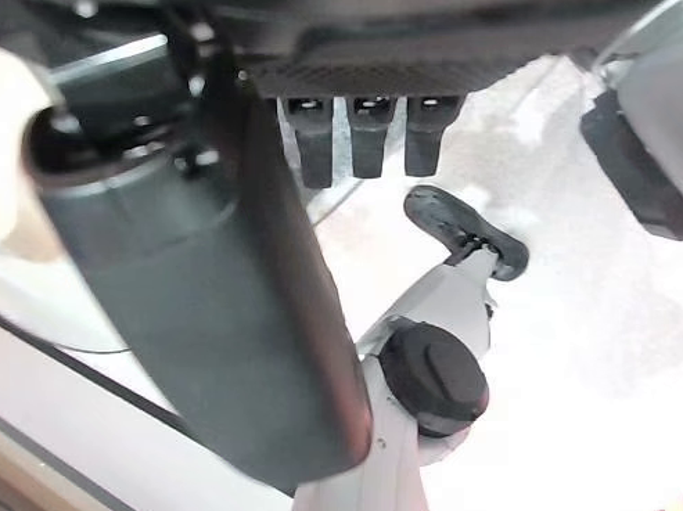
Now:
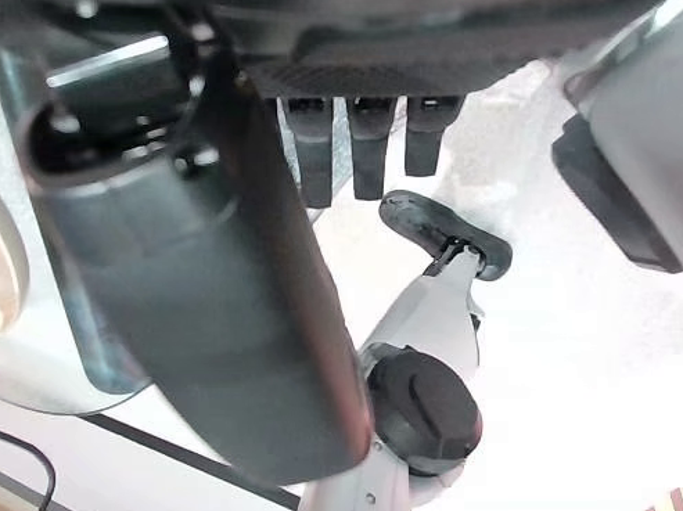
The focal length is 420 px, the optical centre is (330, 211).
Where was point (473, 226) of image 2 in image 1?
[493, 226]
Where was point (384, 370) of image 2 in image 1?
[400, 338]
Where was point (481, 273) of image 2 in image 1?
[497, 272]
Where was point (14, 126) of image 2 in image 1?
hidden
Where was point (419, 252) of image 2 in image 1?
[438, 246]
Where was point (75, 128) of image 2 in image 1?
on the gripper
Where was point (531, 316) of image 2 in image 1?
[539, 322]
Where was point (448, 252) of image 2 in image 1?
[466, 248]
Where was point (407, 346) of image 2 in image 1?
[423, 322]
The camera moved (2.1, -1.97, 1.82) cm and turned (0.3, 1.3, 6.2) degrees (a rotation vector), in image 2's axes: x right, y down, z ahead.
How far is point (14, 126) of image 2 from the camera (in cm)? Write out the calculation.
Same point in image 1: hidden, so can't triangulate
Depth by eye ≈ 25.2 cm
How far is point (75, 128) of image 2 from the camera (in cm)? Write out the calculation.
Same point in image 1: it moves with the camera, so can't triangulate
Depth by eye ≈ 5.2 cm
